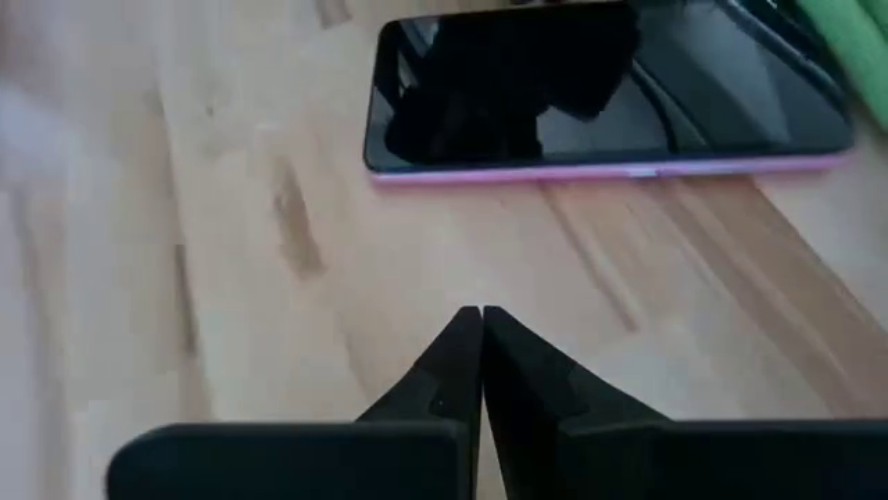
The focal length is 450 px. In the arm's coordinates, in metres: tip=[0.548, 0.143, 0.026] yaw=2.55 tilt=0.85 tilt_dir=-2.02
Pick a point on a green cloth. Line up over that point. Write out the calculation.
Green cloth: at (865, 57)
Going straight down, the gripper lands at: (492, 357)
Gap right in the image: about 0.121 m
Gap up in the image: about 0.084 m
Image right, in the arm's axes = (cos(yaw), sin(yaw)) = (cos(2.55), sin(2.55)) = (-0.830, 0.558)
Image up, in the arm's axes = (-sin(yaw), cos(yaw)) = (-0.558, -0.830)
Move = gap right * image right + gap up * image up = 0.121 * (-0.830, 0.558) + 0.084 * (-0.558, -0.830) = (-0.147, -0.002) m
Goal = tip + move = (0.548, 0.143) + (-0.147, -0.002) = (0.401, 0.141) m
Length of the move = sqrt((-0.147)^2 + (-0.002)^2) = 0.147 m
Already lined up (within 0.02 m)? 0.147 >= 0.02, so no
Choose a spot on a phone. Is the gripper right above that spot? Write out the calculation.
Phone: at (640, 88)
Going straight down, the gripper lands at: (492, 357)
Gap right in the image: about 0.056 m
Gap up in the image: about 0.087 m
Image right, in the arm's axes = (cos(yaw), sin(yaw)) = (cos(2.55), sin(2.55)) = (-0.830, 0.558)
Image up, in the arm's axes = (-sin(yaw), cos(yaw)) = (-0.558, -0.830)
Move = gap right * image right + gap up * image up = 0.056 * (-0.830, 0.558) + 0.087 * (-0.558, -0.830) = (-0.095, -0.041) m
Goal = tip + move = (0.548, 0.143) + (-0.095, -0.041) = (0.453, 0.102) m
Length of the move = sqrt((-0.095)^2 + (-0.041)^2) = 0.103 m
Lined up (within 0.02 m)? 0.103 >= 0.02, so no
